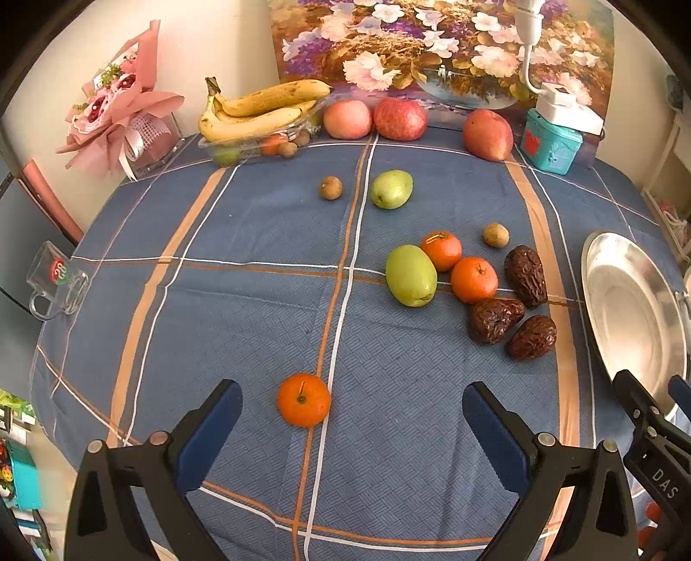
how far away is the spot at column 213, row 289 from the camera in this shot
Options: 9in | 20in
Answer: 9in
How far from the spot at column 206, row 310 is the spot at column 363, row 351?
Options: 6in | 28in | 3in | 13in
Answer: 6in
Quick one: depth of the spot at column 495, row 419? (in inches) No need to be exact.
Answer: 3in
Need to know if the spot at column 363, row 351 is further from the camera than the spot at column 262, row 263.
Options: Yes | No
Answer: No
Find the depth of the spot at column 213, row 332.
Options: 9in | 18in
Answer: 9in
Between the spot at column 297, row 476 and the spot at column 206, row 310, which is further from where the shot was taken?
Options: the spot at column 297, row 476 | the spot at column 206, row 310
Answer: the spot at column 206, row 310
